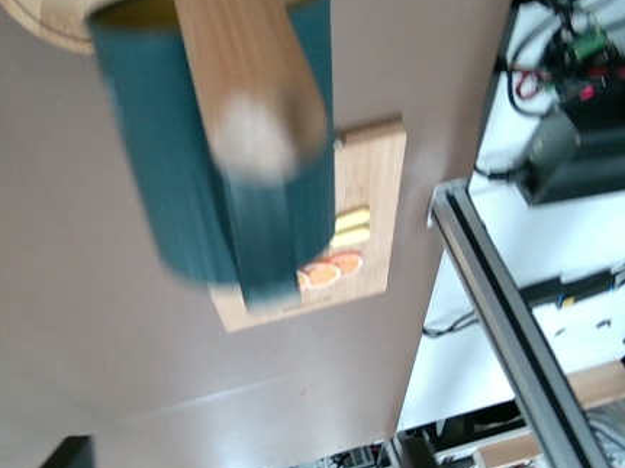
Estimate how far the cup at pixel column 168, row 155 lies from pixel column 524, row 13 in the physical scene. Round it.
It's about 0.46 m.
Based on this photo, what's the distance between the thick post at pixel column 234, row 39 and pixel column 121, row 116? Round it.
My estimate is 0.04 m.
please estimate depth for the thick post at pixel column 234, row 39
Round it.
Roughly 0.11 m.
